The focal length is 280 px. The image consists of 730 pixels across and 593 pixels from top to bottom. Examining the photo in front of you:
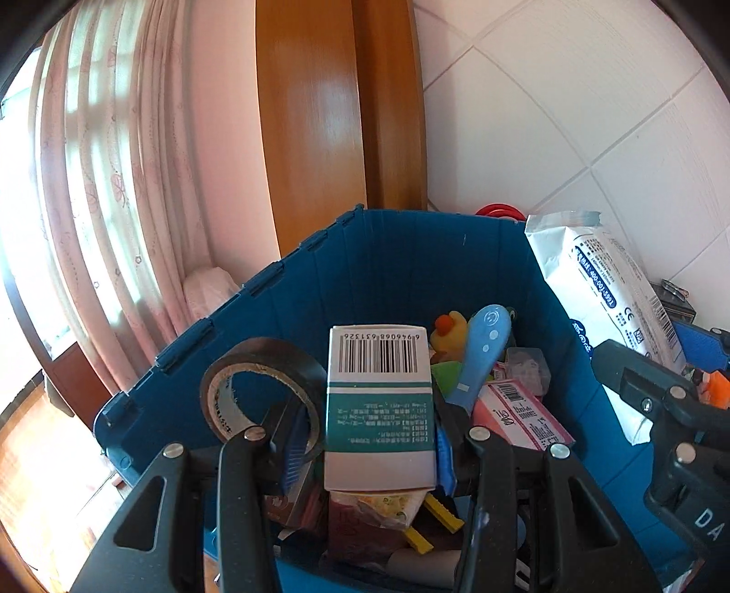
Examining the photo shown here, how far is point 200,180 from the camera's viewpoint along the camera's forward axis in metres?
1.016

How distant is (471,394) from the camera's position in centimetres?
23.7

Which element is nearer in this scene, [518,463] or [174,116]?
[518,463]

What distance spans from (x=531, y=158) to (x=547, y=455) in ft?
2.206

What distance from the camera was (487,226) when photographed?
0.456m

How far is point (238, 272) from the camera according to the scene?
1197 millimetres

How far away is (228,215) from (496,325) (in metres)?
1.144

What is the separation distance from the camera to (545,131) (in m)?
0.442

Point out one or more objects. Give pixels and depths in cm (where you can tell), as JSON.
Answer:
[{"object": "open blue bin", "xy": [388, 255], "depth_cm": 54.0}, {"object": "yellow rubber duck", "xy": [450, 335], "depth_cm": 50.5}, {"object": "pink box", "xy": [520, 415]}]

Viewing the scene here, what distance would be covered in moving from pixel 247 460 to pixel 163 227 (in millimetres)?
1127

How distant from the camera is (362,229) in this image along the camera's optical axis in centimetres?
49.5

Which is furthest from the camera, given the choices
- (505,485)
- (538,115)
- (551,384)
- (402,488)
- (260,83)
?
(260,83)

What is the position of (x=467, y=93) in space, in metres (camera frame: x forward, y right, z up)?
(0.478, 0.244, 0.501)

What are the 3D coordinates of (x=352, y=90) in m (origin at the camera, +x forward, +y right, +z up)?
(0.459, -0.022, 0.456)

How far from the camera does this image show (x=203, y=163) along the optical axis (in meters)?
0.972

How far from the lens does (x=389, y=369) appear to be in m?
0.092

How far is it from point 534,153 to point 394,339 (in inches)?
25.88

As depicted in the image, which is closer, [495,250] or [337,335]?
[337,335]
